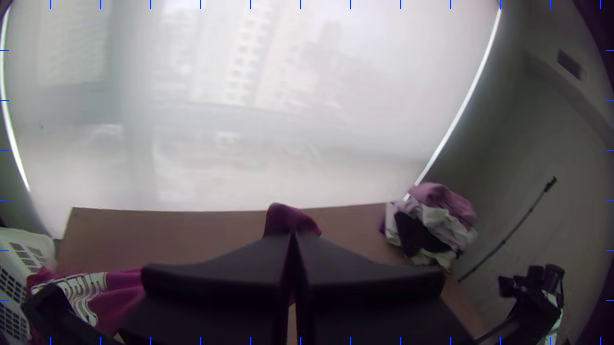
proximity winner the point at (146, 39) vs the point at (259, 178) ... point at (146, 39)
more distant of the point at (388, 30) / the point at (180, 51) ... point at (388, 30)
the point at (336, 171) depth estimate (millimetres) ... 812
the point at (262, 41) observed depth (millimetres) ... 436
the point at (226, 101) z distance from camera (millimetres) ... 509
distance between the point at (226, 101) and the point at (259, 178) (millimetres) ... 282
